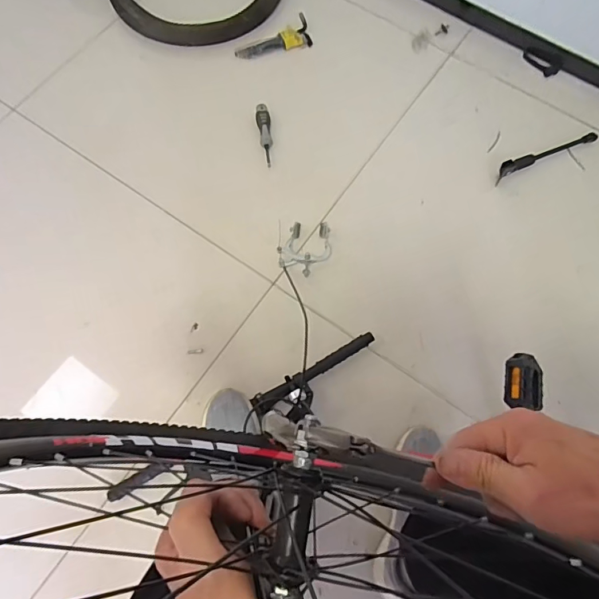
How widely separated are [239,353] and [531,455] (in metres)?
0.699

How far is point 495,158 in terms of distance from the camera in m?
1.032

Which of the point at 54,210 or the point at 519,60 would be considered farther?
the point at 519,60

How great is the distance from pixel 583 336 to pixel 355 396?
1.639 ft

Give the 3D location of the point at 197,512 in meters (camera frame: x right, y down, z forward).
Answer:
(-0.068, 0.141, 0.296)

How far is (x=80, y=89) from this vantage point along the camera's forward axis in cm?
107.6

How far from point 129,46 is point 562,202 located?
1117 millimetres

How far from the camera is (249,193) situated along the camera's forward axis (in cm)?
101.8

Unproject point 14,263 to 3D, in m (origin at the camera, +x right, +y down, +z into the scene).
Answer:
(-0.614, -0.079, 0.957)

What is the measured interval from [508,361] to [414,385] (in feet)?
0.951

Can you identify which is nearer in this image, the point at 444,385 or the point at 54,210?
the point at 444,385

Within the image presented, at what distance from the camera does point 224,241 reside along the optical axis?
3.344 ft

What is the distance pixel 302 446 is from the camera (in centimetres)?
30.4

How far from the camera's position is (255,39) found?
1098 mm

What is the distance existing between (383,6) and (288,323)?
2.877 ft

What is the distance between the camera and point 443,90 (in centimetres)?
107.4

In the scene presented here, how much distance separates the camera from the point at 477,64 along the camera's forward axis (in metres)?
1.088

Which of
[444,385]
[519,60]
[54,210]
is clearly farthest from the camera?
[519,60]

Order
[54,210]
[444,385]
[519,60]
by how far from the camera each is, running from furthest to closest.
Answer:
1. [519,60]
2. [54,210]
3. [444,385]

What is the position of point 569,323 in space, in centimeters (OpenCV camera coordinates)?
(57.5, 5.0, 92.6)

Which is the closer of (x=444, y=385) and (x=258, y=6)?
(x=444, y=385)

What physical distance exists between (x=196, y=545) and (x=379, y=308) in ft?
2.292

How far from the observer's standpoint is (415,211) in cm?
100.0
